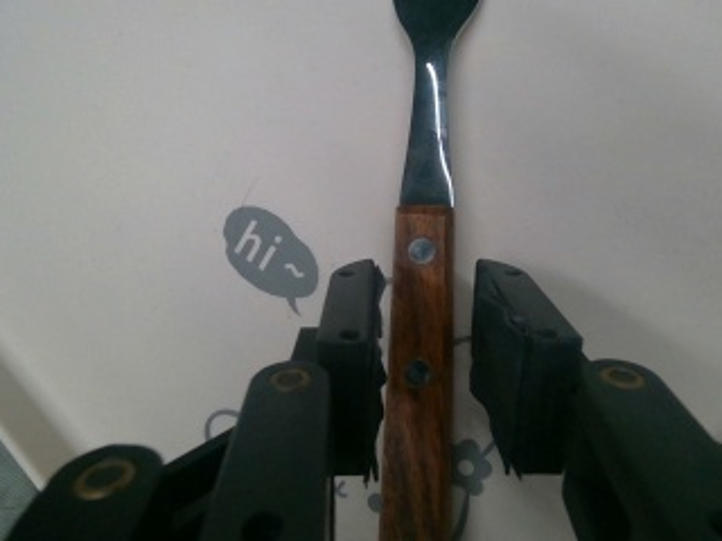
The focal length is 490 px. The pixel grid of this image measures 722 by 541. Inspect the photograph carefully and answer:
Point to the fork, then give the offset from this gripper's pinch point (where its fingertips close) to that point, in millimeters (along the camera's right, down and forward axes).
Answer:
[423, 327], offset (-3, 4, -24)

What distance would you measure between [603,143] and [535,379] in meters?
0.069

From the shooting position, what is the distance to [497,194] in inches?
4.62

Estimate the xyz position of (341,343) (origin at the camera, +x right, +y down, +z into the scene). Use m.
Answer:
(-0.003, 0.011, 0.071)

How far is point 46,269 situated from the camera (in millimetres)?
155

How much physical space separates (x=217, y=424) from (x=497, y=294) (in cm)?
8.8

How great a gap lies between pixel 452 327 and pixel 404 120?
0.200 ft

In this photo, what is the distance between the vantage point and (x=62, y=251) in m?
0.154

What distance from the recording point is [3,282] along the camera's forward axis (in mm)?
159

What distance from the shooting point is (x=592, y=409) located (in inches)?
2.40

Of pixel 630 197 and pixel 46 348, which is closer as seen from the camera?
pixel 630 197

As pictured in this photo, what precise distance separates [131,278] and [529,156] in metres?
0.115

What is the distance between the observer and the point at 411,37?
4.69 inches

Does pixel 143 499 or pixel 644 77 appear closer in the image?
pixel 143 499

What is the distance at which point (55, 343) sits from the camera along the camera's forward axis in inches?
5.96

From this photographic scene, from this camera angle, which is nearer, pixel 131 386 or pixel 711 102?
pixel 711 102

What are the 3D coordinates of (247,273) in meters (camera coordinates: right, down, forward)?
(-0.031, 0.001, 0.135)

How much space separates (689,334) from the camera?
4.03 inches
